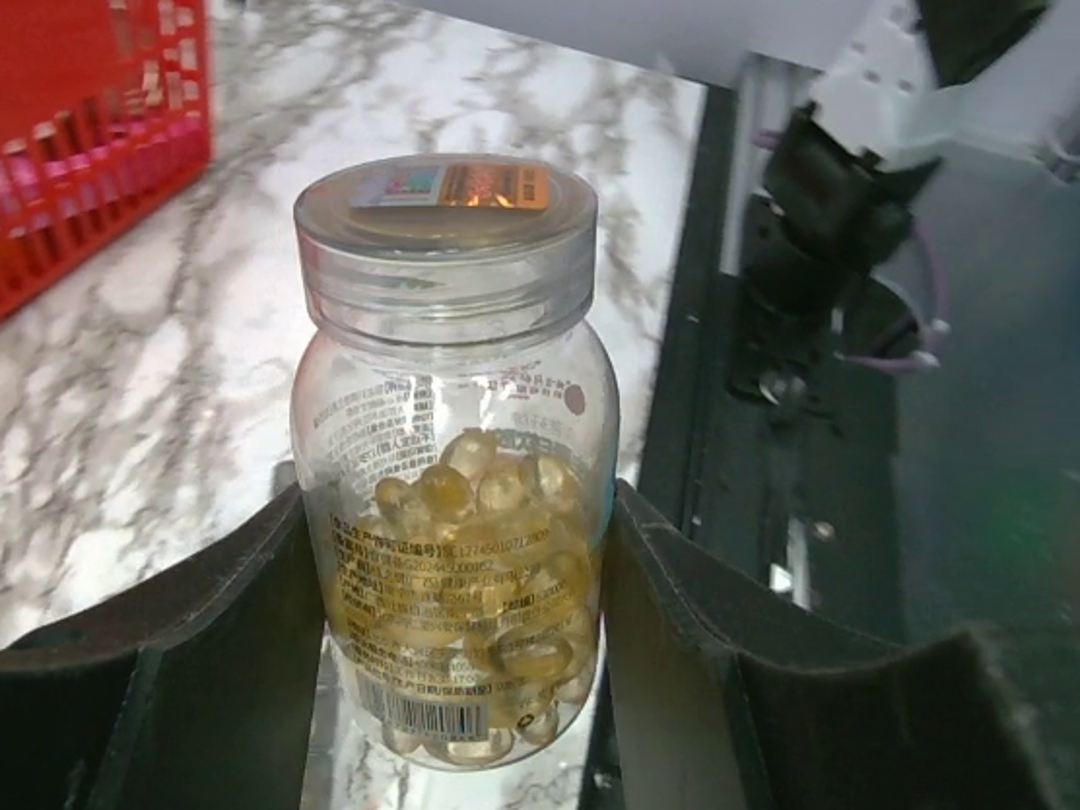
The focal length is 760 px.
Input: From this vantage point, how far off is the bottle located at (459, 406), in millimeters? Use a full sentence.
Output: The distance between the lens and the bottle located at (459, 406) is 96 millimeters.
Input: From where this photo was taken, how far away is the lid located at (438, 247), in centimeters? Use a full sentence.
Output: The z-distance from the camera to the lid located at (438, 247) is 8.6 centimeters.
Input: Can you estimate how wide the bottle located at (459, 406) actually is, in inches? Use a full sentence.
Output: A grasp on the bottle located at (459, 406) requires a jaw opening of about 1.8 inches.
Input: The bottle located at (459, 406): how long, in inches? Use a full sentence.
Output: The span of the bottle located at (459, 406) along its longest direction is 3.9 inches.
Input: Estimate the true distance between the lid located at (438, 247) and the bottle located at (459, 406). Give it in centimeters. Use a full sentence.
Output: The lid located at (438, 247) and the bottle located at (459, 406) sit about 2.1 centimeters from each other.
